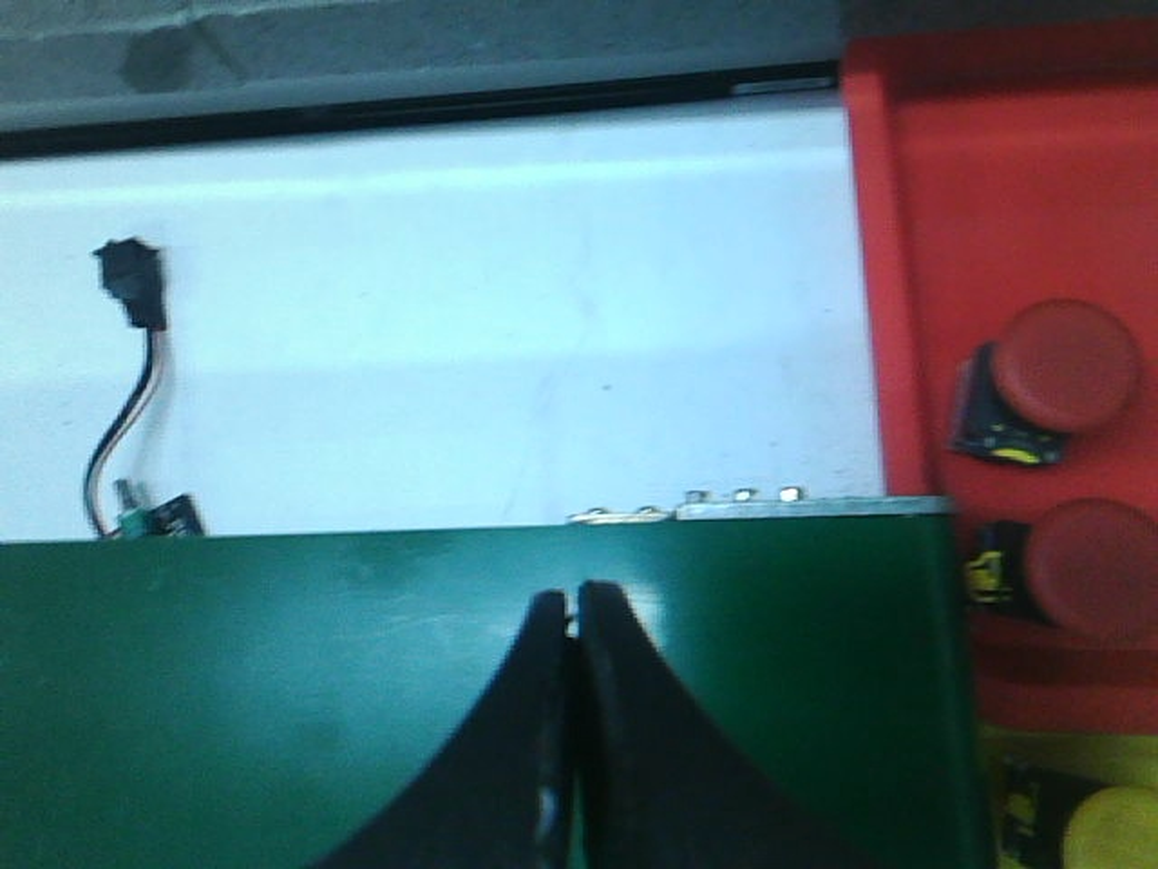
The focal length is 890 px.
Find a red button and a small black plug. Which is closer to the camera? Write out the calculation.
Red button: pixel (1068, 361), depth ≈ 24.6 cm
Small black plug: pixel (131, 263), depth ≈ 37.3 cm
Comparison: 24.6 < 37.3
Answer: red button
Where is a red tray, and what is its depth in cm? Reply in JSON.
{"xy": [1006, 143], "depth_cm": 33.7}
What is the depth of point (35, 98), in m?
0.340
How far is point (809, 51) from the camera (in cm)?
32.3
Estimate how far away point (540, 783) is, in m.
0.071
